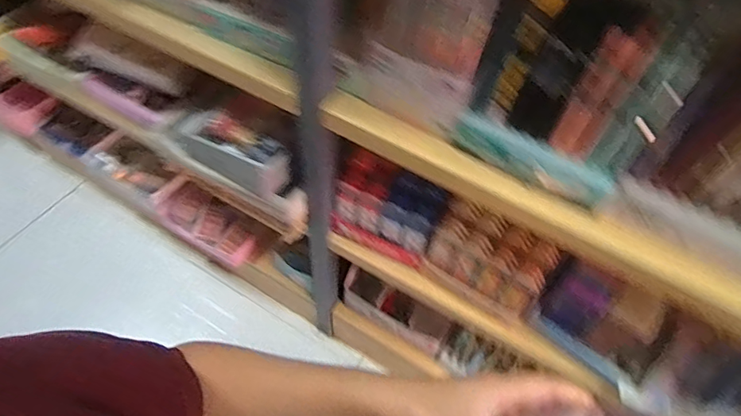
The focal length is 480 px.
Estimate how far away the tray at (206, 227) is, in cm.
94.5
